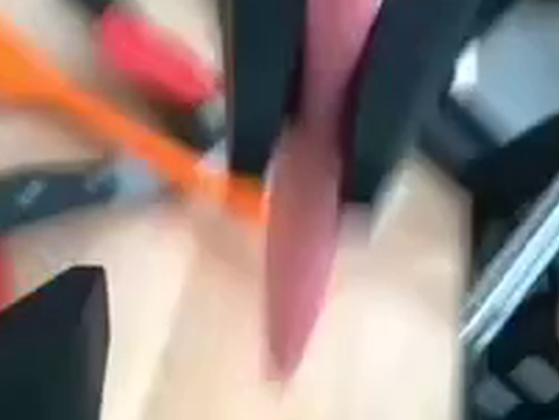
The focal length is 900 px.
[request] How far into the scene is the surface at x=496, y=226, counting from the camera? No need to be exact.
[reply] About 24 inches from the camera.
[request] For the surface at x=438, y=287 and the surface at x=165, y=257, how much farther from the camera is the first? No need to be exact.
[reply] 6 inches farther.
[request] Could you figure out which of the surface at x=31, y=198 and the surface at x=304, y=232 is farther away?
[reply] My answer is the surface at x=31, y=198.
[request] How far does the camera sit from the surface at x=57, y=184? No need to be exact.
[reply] I'd estimate 13 inches.
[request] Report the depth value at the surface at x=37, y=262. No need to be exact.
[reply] Looks like 13 inches.
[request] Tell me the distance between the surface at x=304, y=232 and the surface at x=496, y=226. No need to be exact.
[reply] The distance is about 20 inches.
